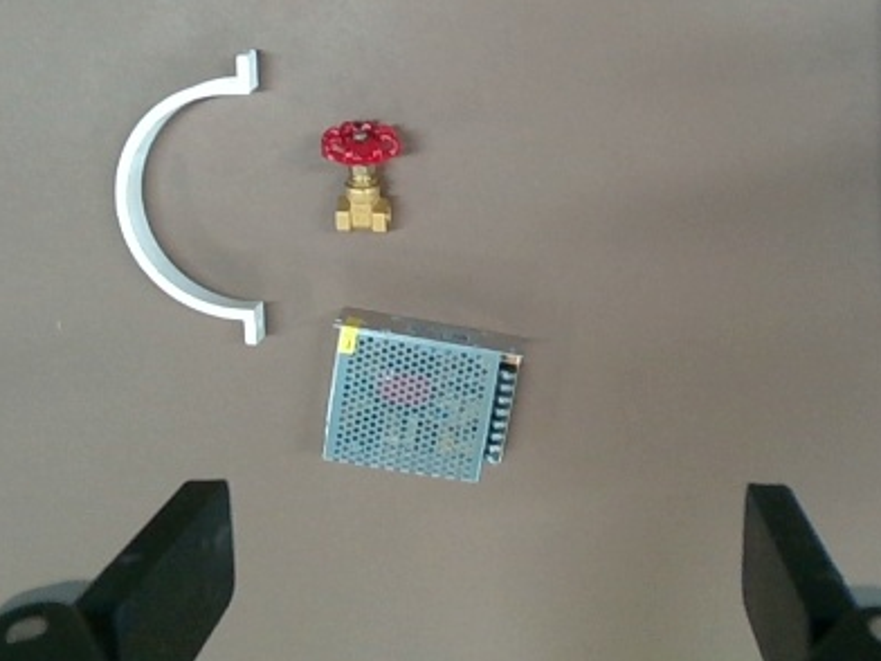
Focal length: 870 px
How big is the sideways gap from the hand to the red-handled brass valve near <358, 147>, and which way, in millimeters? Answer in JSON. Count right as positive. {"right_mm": -109}
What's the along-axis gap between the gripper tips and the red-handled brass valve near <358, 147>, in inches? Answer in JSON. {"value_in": 15.9}
